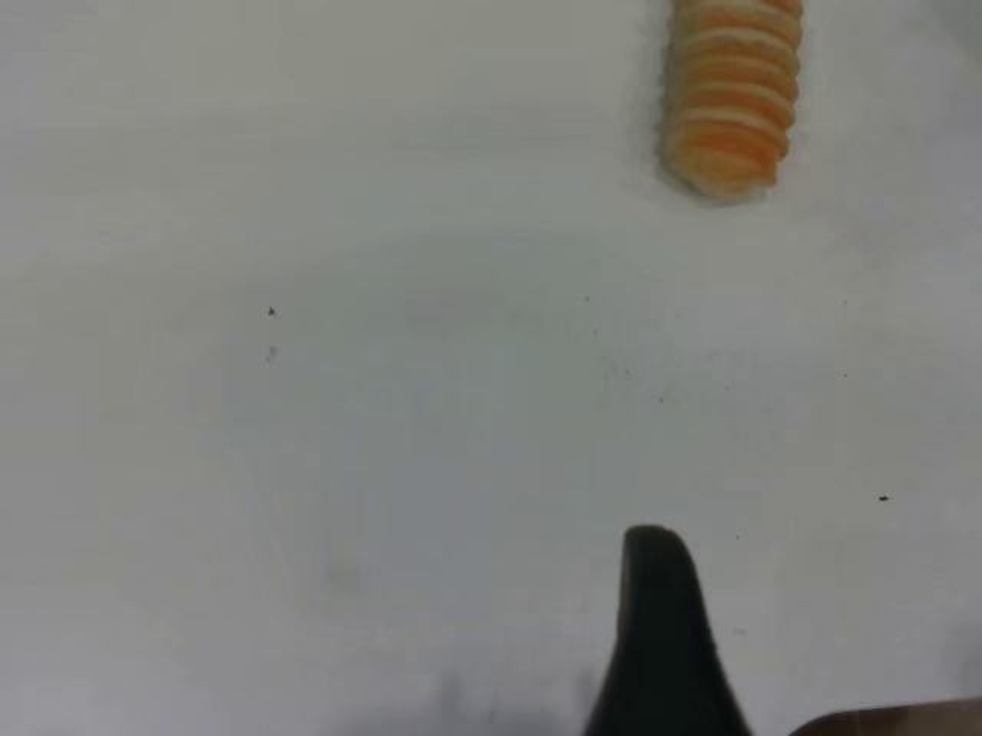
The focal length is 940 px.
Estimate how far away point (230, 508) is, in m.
0.43
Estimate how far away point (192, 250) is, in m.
0.47
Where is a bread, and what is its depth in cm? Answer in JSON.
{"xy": [734, 95], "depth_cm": 44.7}
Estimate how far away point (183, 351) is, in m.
0.45
